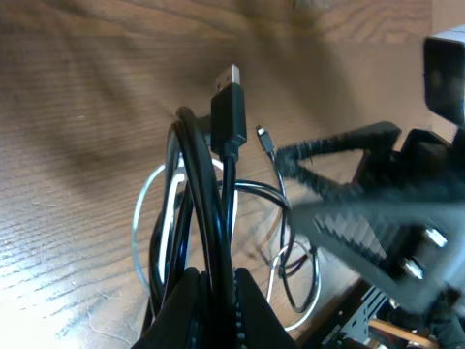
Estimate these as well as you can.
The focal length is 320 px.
Operator: I want to touch the black plug located at x=228, y=130. How should I move, in my own frame?
[A] right: 4 mm, down: 39 mm, forward: 32 mm
[B] right: 4 mm, up: 39 mm, forward: 32 mm
Robot: [B]
